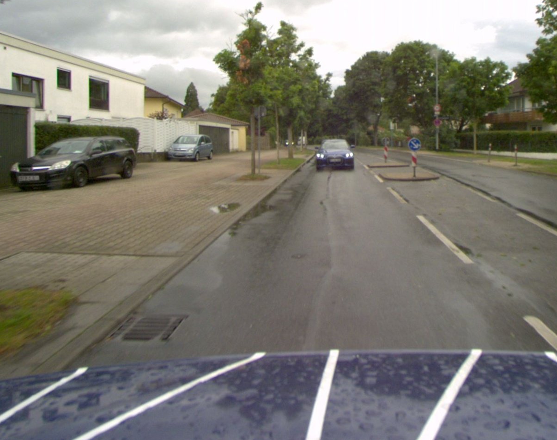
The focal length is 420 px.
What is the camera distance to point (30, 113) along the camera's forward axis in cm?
1425

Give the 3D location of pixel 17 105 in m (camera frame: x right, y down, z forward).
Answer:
(-7.87, -3.59, 13.65)

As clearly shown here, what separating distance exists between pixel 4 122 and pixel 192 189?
229 inches

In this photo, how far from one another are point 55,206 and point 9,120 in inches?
209

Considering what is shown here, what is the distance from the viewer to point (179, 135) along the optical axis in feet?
89.8

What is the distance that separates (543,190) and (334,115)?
66028 mm

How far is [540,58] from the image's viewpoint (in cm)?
1988

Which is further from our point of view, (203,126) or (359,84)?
(359,84)

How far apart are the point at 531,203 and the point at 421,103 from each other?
3519cm

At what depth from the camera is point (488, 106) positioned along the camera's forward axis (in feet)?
100

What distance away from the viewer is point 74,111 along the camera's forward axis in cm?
2676

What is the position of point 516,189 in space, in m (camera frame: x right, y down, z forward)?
(7.02, -0.84, 11.63)

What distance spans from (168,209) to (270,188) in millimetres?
4554

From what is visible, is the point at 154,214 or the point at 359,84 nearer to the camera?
the point at 154,214

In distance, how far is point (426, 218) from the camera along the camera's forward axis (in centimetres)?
821

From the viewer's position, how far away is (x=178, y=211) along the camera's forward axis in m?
9.83

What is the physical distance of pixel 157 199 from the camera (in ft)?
37.2

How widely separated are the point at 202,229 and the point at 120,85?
2750 cm

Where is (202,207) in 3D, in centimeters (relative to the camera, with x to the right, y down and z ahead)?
(-171, -35, 1031)

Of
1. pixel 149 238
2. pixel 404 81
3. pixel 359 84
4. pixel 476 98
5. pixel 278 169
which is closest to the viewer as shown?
pixel 149 238

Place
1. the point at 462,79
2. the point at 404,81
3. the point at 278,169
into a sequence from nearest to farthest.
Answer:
the point at 278,169 < the point at 462,79 < the point at 404,81

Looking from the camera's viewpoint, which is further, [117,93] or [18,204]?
[117,93]

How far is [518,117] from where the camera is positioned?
36415mm
